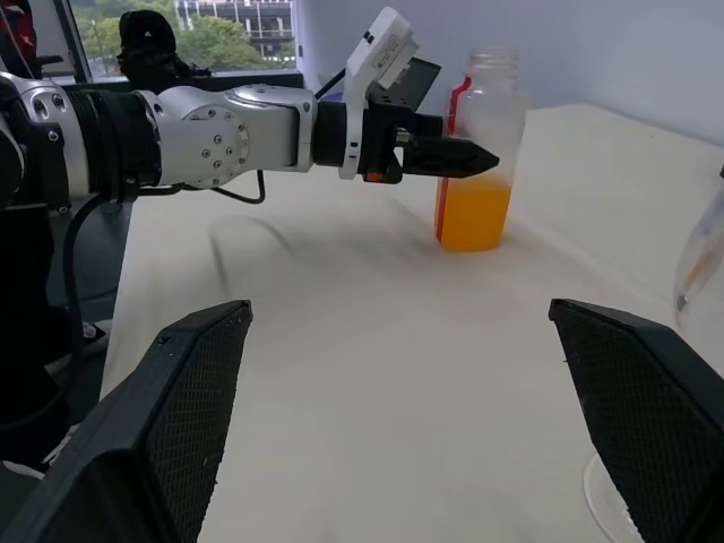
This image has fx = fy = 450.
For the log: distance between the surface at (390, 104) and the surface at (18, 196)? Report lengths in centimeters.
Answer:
About 24.6 cm.
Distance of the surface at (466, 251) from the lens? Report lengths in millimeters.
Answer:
386 mm, roughly.
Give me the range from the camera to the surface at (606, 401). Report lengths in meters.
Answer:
0.082 m or so.
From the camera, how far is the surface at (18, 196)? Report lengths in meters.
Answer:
About 0.254 m.
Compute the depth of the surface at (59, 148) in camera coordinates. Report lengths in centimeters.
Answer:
It's 25.7 cm away.
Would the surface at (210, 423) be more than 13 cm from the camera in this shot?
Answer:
No.
